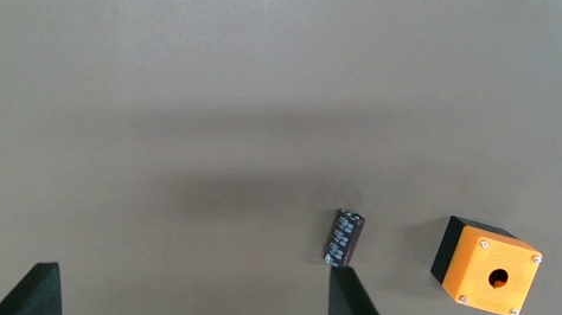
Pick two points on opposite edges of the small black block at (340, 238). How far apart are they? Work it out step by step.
Real size ~ 3.5 cm
Edge pixels: (327, 234), (357, 243)
Size in pixels = sqrt((357 - 327)**2 + (243 - 234)**2) = 31 px
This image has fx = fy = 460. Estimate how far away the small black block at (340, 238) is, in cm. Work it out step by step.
Distance = focal length * real size / size in pixels = 460 * 3.5 / 31 = 51.9 cm
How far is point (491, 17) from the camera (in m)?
0.506
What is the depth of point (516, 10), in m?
0.505
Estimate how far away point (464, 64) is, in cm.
51.4
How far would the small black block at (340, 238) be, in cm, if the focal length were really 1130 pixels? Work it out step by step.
Distance = focal length * real size / size in pixels = 1130 * 3.5 / 31 = 127.6 cm
